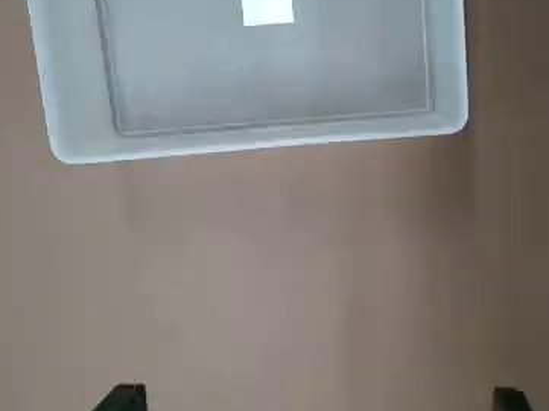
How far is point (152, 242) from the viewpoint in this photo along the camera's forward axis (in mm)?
587

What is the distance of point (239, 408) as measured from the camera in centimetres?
60.3

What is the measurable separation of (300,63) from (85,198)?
9.46 inches

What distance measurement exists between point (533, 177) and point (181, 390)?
0.403 meters

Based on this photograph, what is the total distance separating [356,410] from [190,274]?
21.4 cm

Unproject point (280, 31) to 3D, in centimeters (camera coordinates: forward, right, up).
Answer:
(54.3, 0.7, 15.9)

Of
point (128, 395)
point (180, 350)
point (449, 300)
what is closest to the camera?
point (128, 395)

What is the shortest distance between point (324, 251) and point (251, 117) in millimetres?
144

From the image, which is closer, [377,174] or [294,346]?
[377,174]

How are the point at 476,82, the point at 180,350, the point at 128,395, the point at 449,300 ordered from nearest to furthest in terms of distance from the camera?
the point at 128,395 → the point at 476,82 → the point at 449,300 → the point at 180,350

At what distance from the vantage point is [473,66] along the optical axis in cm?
52.4

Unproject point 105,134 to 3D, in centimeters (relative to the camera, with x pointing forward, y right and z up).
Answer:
(55.4, -14.9, 6.4)

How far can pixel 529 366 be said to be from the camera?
0.561 metres

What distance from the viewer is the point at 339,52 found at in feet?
1.769

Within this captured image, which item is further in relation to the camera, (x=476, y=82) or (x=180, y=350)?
(x=180, y=350)

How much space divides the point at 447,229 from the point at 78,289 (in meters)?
0.363

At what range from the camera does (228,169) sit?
1.860 feet

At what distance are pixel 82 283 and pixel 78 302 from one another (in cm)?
1.9

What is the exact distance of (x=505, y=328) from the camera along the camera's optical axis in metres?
0.558

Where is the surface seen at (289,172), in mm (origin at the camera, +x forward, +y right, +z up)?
(560, 16, 31)

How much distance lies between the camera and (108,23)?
561 millimetres

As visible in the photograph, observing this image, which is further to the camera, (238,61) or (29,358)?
(29,358)

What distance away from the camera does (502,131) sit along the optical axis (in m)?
0.529
